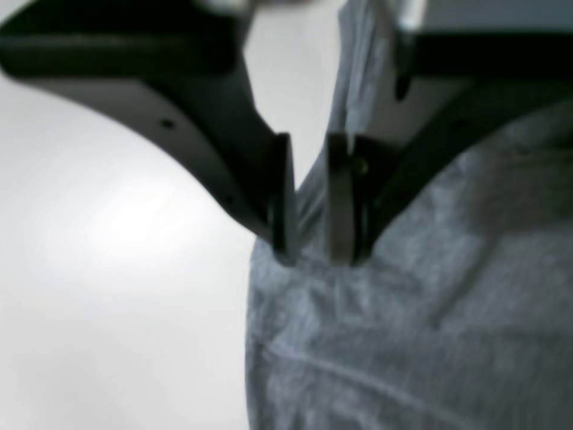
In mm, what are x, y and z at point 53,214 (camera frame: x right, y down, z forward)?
(-181, -1, 269)

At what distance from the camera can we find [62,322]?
10.75 inches

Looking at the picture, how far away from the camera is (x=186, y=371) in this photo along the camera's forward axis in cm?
24.7

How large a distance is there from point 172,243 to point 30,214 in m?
0.124

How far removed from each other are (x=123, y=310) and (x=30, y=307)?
0.087 m

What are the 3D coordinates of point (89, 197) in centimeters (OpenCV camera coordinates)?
(-15.0, -1.3, 26.0)

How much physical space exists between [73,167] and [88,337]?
133mm

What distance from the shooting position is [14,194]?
0.279m

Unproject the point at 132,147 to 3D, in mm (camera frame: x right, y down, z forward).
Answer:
(-113, -50, 249)

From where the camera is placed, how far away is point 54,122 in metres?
0.265

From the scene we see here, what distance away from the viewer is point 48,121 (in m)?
0.267

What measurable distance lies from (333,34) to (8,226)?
29.4cm

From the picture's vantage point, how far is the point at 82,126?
0.259 metres

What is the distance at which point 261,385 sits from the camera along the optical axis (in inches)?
8.60

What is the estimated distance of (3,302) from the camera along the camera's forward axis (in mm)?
288

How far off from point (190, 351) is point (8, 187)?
199 mm

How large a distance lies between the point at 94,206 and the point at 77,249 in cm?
3.7

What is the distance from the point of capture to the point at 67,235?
0.267 metres
